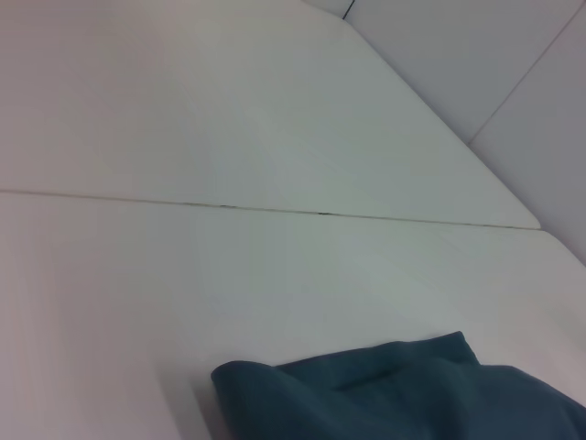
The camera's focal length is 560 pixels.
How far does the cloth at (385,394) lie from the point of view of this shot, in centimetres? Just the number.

34.5

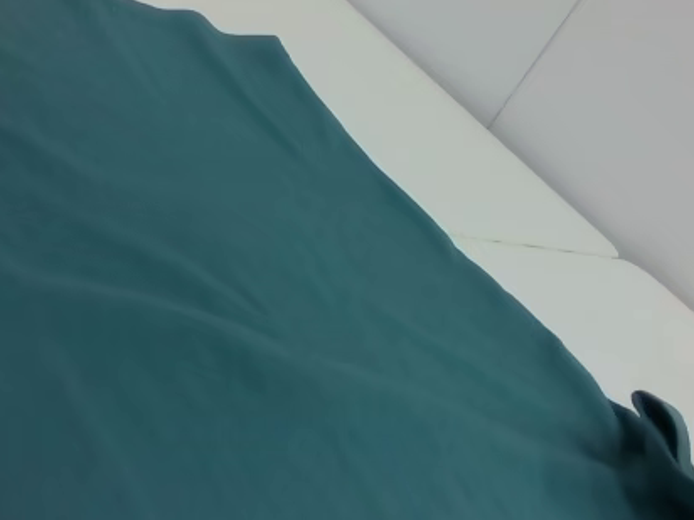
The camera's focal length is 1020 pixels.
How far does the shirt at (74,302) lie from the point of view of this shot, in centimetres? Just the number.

36.3

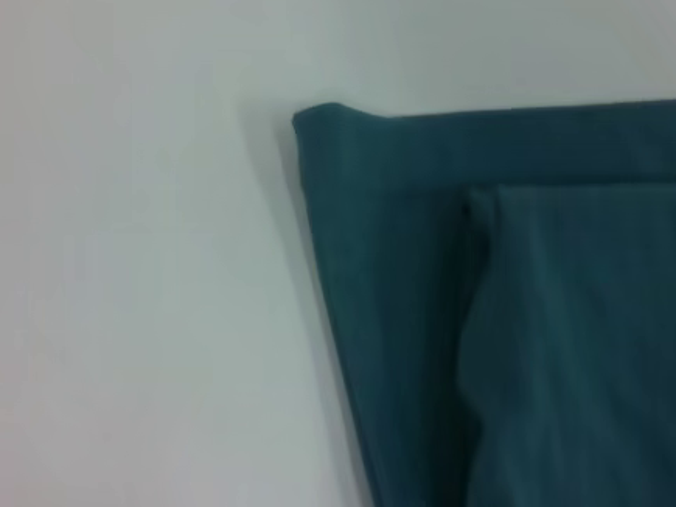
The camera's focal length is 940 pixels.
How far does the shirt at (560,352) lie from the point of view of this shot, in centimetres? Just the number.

22.0

